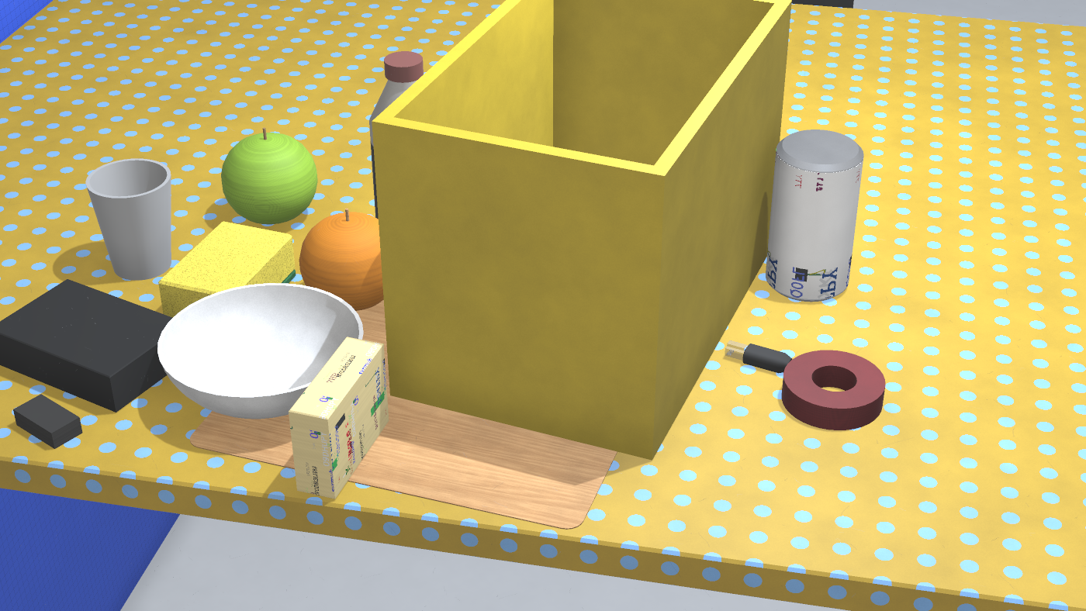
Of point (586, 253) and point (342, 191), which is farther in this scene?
point (342, 191)

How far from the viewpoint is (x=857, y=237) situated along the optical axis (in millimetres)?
1355

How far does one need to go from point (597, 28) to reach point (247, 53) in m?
0.528

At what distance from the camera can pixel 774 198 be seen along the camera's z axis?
4.090 feet

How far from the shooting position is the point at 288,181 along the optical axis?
1.333 metres

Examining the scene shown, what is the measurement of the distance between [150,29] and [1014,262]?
0.937 metres

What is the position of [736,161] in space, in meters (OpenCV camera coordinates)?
(0.138, -0.103, 1.154)

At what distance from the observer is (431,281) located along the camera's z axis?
1.097 metres

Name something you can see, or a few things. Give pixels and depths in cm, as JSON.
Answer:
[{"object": "cup", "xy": [134, 216], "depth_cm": 126.1}, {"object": "bowl", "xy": [254, 346], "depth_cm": 120.4}]

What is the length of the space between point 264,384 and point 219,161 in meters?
0.368

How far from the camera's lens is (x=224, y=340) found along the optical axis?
1199mm

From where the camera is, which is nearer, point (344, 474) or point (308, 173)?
point (344, 474)

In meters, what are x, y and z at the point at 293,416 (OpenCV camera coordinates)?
(-0.161, 0.072, 1.040)

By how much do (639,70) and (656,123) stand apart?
46 millimetres

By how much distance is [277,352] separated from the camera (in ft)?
3.950

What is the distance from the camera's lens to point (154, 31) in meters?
1.721

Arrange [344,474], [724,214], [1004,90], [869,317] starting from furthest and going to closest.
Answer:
[1004,90], [869,317], [724,214], [344,474]

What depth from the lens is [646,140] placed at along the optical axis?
1.315 m
